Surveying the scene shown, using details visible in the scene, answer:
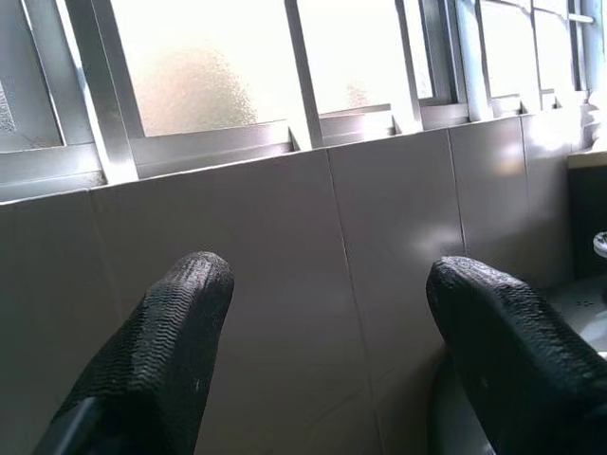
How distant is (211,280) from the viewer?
8.7 centimetres

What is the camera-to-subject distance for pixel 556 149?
2.249 feet

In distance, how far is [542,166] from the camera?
0.65 m

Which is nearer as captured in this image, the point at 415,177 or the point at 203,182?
the point at 203,182

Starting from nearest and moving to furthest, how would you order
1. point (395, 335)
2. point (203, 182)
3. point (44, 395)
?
point (44, 395) → point (203, 182) → point (395, 335)

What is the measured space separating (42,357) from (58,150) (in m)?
0.16

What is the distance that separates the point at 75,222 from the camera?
9.22 inches

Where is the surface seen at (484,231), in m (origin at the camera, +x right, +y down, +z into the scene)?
(0.244, 0.007, 0.528)

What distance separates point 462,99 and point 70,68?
1.917 ft

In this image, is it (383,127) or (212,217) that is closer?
(212,217)

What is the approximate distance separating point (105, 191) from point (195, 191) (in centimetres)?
5.9

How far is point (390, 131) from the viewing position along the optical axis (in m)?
0.54

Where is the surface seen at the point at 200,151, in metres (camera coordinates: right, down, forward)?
(-0.101, -0.072, 0.369)

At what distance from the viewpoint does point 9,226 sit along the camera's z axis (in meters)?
0.21

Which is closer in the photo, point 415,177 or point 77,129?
point 77,129

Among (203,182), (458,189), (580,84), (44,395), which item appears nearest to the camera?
(44,395)

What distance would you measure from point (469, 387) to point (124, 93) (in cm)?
33.1

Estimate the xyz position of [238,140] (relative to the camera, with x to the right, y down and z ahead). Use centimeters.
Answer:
(-6.9, -8.8, 39.5)

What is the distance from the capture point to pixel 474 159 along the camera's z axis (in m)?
0.51

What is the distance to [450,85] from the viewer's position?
66.5 centimetres

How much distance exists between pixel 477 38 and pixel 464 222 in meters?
0.34

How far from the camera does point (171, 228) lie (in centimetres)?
27.0

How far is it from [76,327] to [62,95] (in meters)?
0.19
